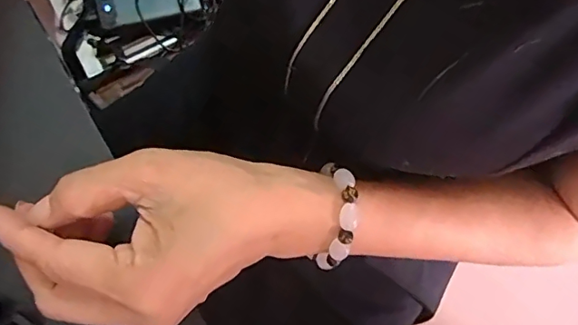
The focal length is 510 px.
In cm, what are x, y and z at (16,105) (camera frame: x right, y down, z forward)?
(-19.3, -4.0, 35.6)

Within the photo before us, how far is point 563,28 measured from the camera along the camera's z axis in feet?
0.568

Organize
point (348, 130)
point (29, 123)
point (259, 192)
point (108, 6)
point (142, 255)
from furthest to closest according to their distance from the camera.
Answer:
point (108, 6)
point (29, 123)
point (348, 130)
point (259, 192)
point (142, 255)

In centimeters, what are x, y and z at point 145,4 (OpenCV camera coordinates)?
(-21.0, -23.0, 73.9)

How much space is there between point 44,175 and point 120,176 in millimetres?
197

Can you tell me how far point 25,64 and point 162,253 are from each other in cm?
22.7

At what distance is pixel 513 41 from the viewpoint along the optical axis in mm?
183

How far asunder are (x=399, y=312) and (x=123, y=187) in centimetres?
37.0

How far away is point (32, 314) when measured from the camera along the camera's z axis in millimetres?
256

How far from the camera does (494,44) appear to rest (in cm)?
18.7

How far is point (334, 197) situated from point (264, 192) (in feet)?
0.128

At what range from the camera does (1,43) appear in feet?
1.096

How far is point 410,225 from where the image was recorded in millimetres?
274

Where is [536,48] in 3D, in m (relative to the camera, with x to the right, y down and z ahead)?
(0.087, -0.040, 0.181)

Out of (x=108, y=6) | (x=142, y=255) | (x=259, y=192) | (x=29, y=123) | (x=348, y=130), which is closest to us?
(x=142, y=255)

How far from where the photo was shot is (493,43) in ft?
0.614

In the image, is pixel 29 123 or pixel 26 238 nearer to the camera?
pixel 26 238

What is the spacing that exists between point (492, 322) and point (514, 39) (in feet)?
3.983

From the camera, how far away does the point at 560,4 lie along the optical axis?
0.170 metres

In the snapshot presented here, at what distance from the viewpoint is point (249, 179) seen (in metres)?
0.237

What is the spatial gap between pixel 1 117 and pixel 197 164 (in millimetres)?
198

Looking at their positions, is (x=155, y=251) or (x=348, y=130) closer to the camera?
(x=155, y=251)

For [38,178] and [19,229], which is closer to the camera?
[19,229]
